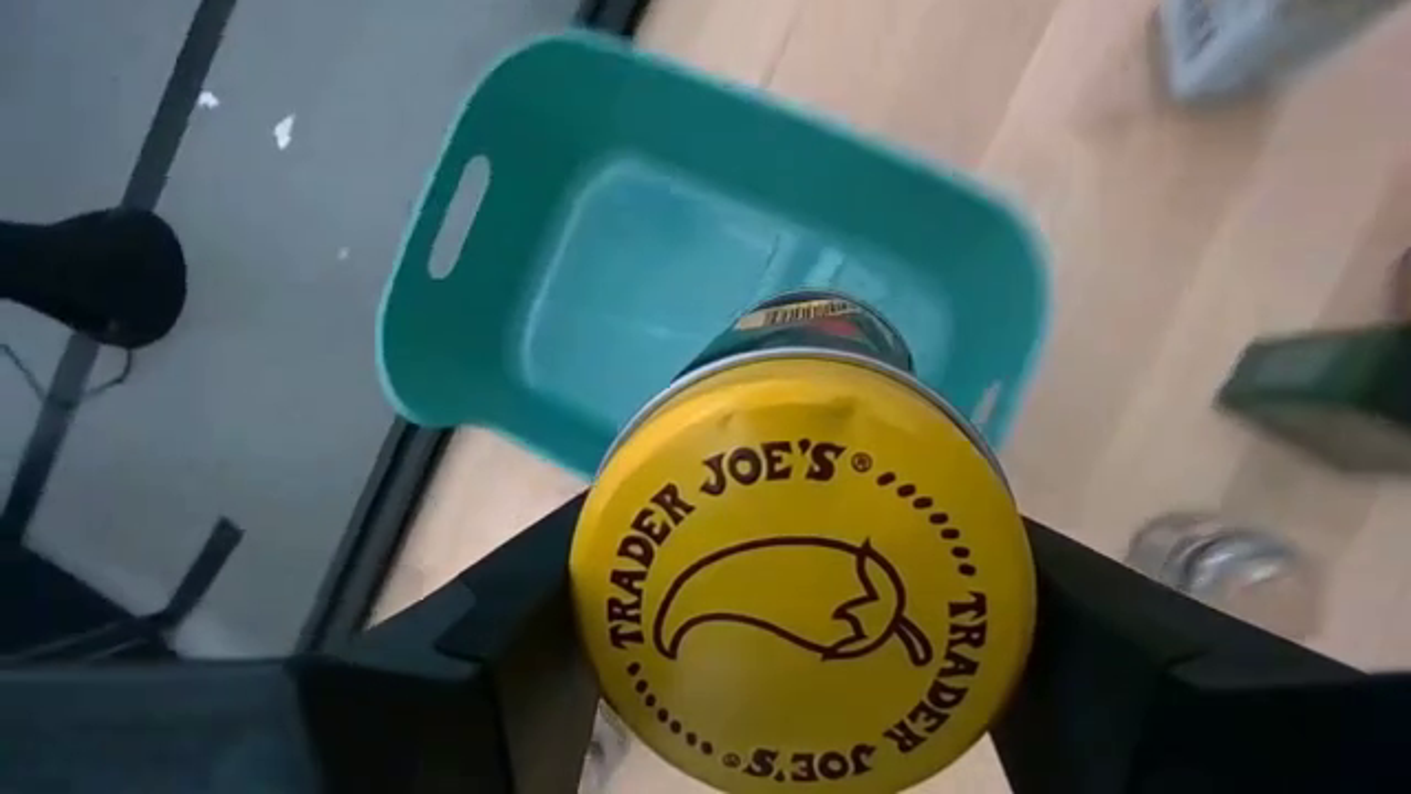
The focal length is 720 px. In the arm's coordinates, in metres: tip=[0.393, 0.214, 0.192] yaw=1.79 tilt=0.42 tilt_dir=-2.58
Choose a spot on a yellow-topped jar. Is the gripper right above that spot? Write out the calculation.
Yellow-topped jar: pixel (799, 578)
Spot straight below the gripper: (777, 528)
Offset right in the image ≈ 0.005 m
Offset up in the image ≈ 0.001 m
Image right, in the arm's axes = (cos(yaw), sin(yaw)) = (cos(1.79), sin(1.79)) = (-0.217, 0.976)
Image up, in the arm's axes = (-sin(yaw), cos(yaw)) = (-0.976, -0.217)
Move = offset right × image right + offset up × image up = 0.005 × (-0.217, 0.976) + 0.001 × (-0.976, -0.217) = (-0.002, 0.005) m
New position = tip + move = (0.393, 0.214) + (-0.002, 0.005) = (0.391, 0.219) m
Length of the move = √((-0.002)² + 0.005²) = 0.005 m
Lined up (within 0.02 m)? 0.005 < 0.02, so yes
